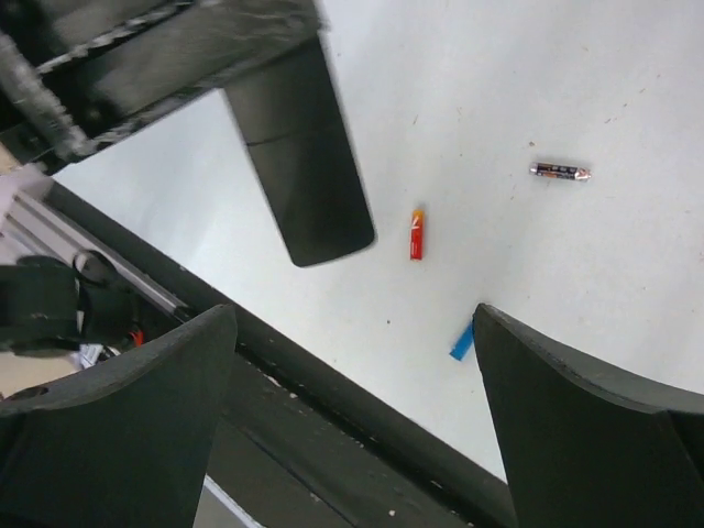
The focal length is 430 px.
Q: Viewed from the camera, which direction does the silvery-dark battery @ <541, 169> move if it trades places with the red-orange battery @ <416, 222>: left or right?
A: left
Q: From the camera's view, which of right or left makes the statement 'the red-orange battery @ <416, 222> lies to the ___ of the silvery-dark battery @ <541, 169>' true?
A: left
